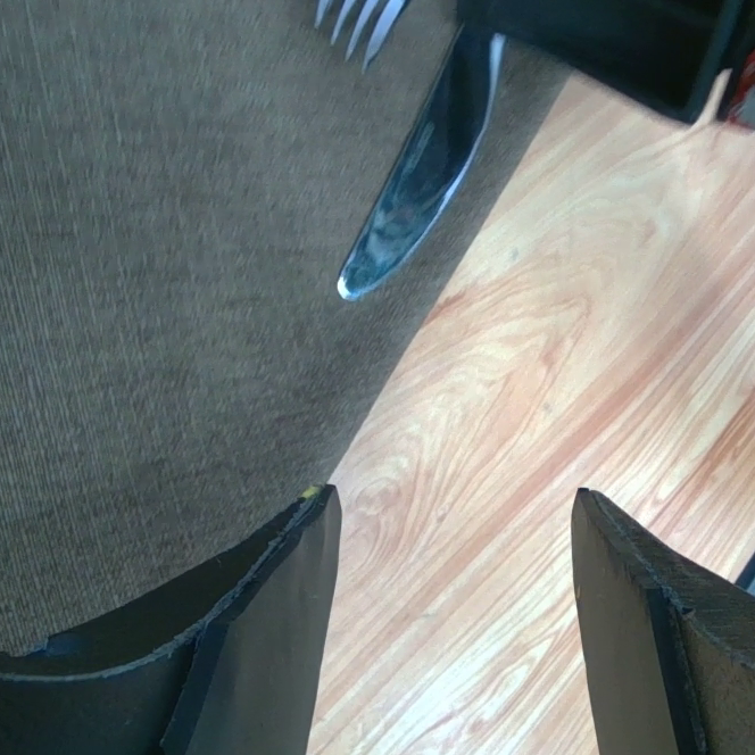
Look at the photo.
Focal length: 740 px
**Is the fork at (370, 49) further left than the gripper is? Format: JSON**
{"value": true}

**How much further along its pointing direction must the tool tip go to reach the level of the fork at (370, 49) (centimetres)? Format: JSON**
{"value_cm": 12.8}

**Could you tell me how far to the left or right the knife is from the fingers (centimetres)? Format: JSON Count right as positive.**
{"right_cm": -0.4}

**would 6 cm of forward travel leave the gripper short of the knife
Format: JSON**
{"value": true}

